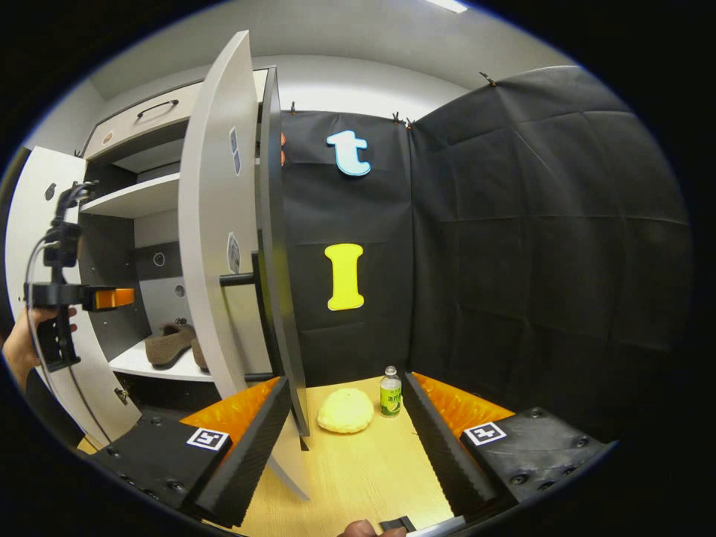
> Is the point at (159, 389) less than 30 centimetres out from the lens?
No.
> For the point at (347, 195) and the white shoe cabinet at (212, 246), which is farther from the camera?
The point at (347, 195).
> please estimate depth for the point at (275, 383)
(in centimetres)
12.6 centimetres.
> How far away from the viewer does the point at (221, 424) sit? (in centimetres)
7.1 centimetres.
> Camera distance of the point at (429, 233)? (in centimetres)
104.7 centimetres.
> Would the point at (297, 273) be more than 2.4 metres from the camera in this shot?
No.
